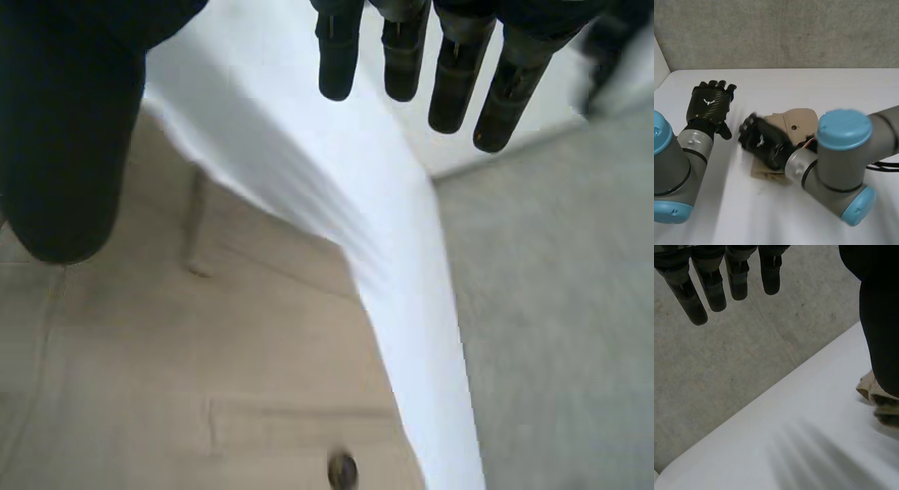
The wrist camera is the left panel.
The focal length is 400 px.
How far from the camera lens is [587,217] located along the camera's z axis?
2.173 ft

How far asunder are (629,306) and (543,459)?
246 mm

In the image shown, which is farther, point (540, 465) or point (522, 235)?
point (522, 235)

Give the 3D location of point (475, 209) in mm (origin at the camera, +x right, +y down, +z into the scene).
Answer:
(302, -65, 798)

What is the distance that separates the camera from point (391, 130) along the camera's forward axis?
2.352 ft

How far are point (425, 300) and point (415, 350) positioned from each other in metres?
0.108

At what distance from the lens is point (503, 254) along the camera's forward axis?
716 mm

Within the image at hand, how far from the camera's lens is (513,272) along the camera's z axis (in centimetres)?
68.7

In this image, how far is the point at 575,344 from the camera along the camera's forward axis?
580 mm

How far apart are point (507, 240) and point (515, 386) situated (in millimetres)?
258

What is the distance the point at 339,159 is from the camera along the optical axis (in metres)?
0.479

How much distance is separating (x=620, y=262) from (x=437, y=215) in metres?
0.326

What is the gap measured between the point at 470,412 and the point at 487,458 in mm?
63

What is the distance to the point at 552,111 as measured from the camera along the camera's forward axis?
29.04 inches

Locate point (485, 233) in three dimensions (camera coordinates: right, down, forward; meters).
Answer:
(0.307, -0.016, 0.759)

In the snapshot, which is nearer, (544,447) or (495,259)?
(544,447)

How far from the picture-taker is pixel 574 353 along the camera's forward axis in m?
0.574

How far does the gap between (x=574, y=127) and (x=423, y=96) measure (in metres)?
0.304

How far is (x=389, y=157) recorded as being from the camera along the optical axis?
2.144ft

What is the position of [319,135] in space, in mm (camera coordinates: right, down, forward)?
(-5, -120, 454)
